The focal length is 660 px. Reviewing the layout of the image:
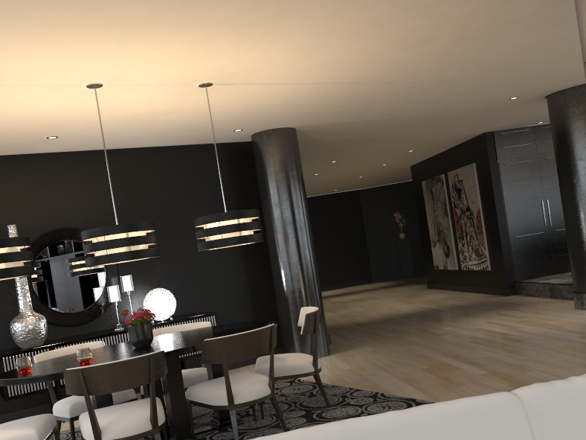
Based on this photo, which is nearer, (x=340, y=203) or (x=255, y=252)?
(x=255, y=252)

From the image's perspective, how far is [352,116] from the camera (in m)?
7.77

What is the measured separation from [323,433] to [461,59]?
4809 mm

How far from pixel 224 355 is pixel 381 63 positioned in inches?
111

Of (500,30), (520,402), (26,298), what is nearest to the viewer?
(520,402)

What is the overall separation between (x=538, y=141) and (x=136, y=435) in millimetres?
9122

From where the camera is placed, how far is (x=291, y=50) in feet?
15.9

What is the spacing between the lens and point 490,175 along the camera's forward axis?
11.0 meters

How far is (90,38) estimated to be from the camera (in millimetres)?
3974

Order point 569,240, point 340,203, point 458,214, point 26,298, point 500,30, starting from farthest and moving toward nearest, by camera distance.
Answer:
point 340,203 → point 458,214 → point 569,240 → point 26,298 → point 500,30

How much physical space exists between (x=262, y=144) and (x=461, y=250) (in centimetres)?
605

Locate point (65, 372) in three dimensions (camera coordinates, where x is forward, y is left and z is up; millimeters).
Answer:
(3961, 1403, -937)

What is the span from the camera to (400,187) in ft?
62.2

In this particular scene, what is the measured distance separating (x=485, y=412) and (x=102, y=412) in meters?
3.10

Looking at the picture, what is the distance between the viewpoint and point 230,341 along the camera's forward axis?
4408 mm

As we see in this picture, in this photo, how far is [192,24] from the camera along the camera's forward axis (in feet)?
13.2

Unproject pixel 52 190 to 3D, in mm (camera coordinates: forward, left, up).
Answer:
(6996, 2561, 314)

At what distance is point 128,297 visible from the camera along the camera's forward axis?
7.27 metres

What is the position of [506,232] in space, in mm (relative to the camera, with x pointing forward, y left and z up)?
(10943, -3528, -215)

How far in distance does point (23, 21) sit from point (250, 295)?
16.3 ft

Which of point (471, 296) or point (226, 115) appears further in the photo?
point (471, 296)

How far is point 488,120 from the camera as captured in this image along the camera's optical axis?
984cm

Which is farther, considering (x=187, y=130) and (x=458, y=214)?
(x=458, y=214)
